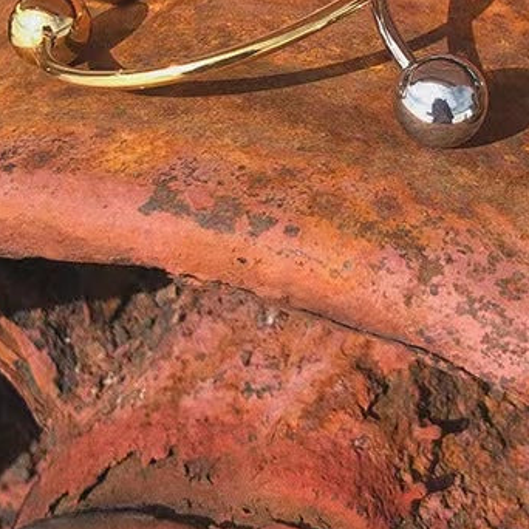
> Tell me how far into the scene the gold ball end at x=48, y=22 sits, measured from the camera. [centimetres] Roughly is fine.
27
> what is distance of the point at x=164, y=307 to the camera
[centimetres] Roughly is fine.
32
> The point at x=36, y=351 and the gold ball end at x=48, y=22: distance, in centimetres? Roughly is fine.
8
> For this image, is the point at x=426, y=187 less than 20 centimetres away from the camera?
no
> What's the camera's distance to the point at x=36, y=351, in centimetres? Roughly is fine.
33
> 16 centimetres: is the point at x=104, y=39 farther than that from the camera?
yes
